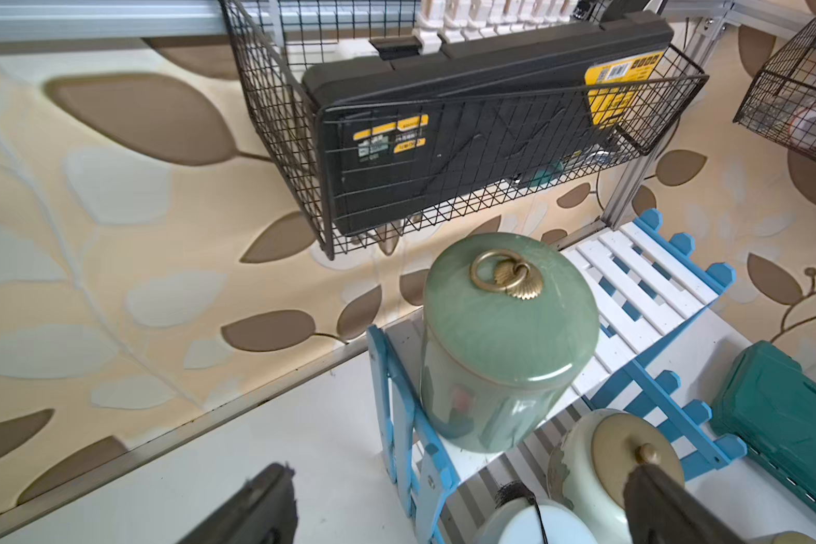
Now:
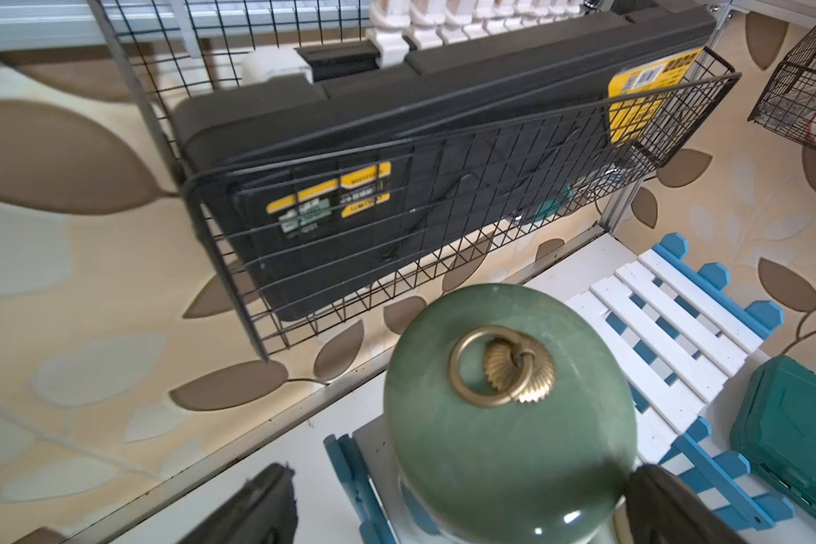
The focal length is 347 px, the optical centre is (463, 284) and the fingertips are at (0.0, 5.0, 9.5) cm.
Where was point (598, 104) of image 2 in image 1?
[578, 89]
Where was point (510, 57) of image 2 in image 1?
[511, 50]
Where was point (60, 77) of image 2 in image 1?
[182, 58]
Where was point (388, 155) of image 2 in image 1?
[427, 108]
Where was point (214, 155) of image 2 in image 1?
[331, 98]
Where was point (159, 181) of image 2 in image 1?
[237, 142]
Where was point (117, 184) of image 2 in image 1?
[207, 143]
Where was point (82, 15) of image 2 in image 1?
[208, 13]
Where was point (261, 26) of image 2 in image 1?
[330, 24]
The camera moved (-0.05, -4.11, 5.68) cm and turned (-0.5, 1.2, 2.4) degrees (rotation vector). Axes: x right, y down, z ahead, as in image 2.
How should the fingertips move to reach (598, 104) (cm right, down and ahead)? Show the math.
Same point in image 1: (578, 89)
Lens distortion: small
Corrected for the turn = (578, 89) rotated by (0.5, -1.2, -2.4) degrees = (562, 82)
Disparity in x = 562 - 598 = -36 px
Pixels from centre = 562 - 463 = 99 px
Depth = (focal length · move right - pixels from centre · move ahead) / disparity = (347 · (-0.05) - 99 · 5.68) / (-36) = (-17.35 - 562.32) / (-36) = -579.67 / (-36) = 16.1 cm
Right of the camera ≈ 6.3 cm
Down from the camera ≈ -7.8 cm
From the fingertips = (right, down, depth) - fingertips = (6.3, -7.8, 16.1) - (0.0, 5.0, 9.5) = (6.3, -12.8, 6.6) cm
Between the fingers? no
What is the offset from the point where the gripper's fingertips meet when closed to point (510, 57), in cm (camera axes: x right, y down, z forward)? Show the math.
Same point in image 1: (511, 50)
Lens distortion: small, but non-square pixels can throw off triangulation
Estimated depth ≈ 12.2 cm
Right of the camera ≈ 1.6 cm
Down from the camera ≈ -7.5 cm
From the fingertips = (right, down, depth) - fingertips = (1.6, -7.5, 12.2) - (0.0, 5.0, 9.5) = (1.6, -12.5, 2.7) cm
Between the fingers? no
